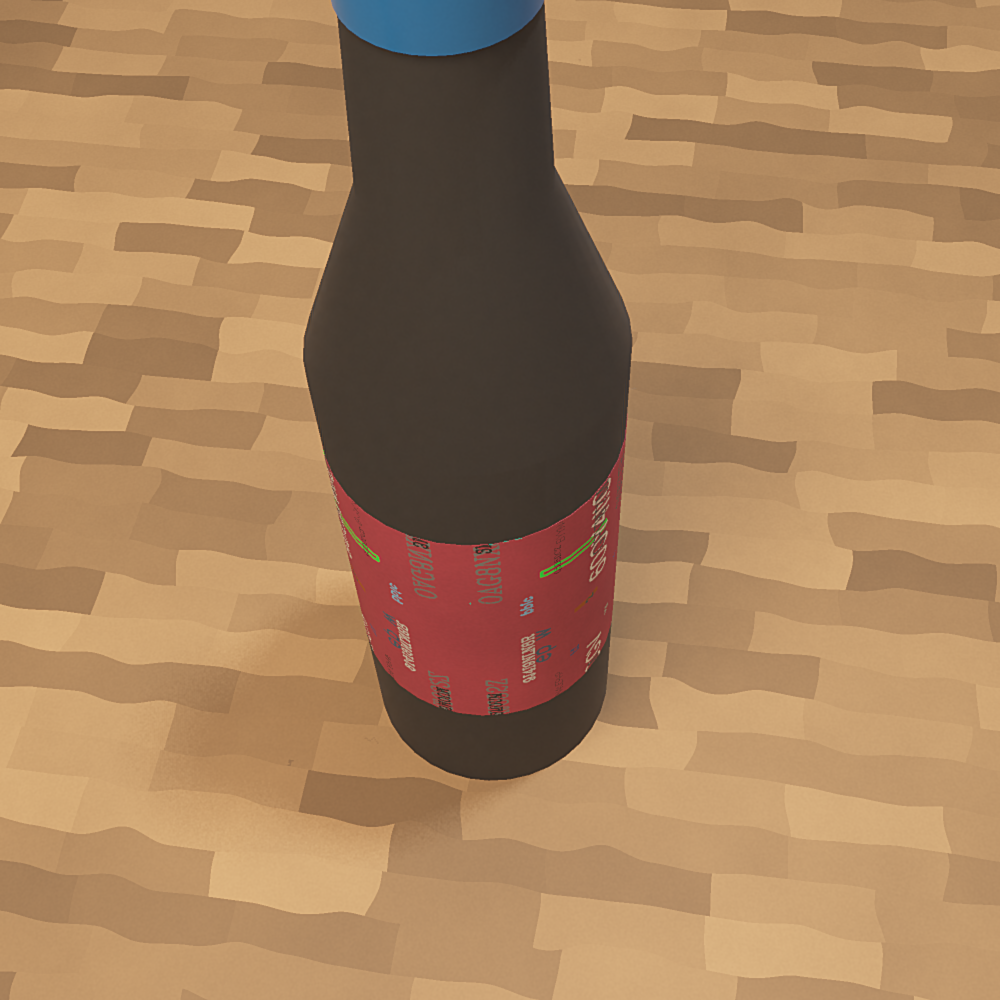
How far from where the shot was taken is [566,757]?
358mm

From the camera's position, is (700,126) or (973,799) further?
(700,126)

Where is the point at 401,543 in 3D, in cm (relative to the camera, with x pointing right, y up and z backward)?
(-1.9, -0.8, -26.4)

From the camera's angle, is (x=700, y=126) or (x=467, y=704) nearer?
(x=467, y=704)

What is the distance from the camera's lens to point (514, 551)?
26.2 centimetres

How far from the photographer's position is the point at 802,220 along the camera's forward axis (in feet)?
1.497

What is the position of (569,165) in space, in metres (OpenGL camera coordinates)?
(0.023, 0.113, -0.473)

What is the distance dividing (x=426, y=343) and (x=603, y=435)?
0.042 m

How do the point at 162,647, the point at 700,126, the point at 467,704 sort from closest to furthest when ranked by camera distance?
the point at 467,704, the point at 162,647, the point at 700,126

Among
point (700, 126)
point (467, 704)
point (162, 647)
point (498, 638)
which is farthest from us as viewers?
point (700, 126)

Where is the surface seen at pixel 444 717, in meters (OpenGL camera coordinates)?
(-0.013, -0.051, -0.327)

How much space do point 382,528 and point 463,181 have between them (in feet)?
0.267

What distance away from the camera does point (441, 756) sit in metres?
0.349

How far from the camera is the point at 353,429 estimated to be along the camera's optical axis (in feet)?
0.794

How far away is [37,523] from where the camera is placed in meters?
0.402

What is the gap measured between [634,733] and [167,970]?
0.127 meters

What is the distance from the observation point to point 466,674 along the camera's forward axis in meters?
0.304

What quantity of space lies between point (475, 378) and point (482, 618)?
0.070 metres

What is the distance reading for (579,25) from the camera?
0.512 metres

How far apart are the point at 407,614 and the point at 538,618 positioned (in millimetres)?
27

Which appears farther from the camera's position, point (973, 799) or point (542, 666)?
point (973, 799)

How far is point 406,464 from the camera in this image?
0.240 meters

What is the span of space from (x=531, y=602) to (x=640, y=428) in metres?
0.143
